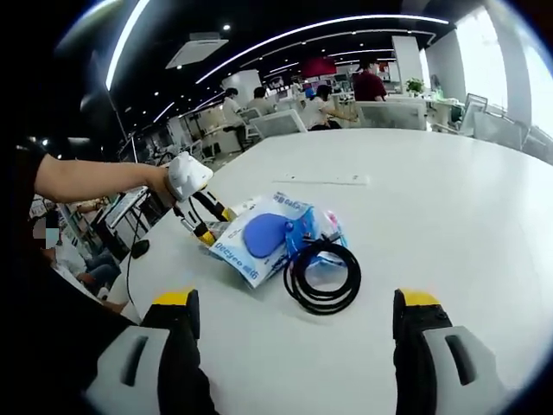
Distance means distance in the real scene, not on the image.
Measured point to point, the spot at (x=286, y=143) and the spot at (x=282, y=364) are 97.2 centimeters apart.
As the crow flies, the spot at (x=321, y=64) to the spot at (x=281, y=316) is 354.1 centimeters.
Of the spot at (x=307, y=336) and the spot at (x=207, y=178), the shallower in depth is the spot at (x=307, y=336).
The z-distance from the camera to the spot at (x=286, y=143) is 96.4 centimeters.
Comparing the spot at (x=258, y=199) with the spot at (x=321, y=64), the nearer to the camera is the spot at (x=258, y=199).
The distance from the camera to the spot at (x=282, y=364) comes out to 18.5 centimeters.
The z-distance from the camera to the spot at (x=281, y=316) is 24.8 centimeters.
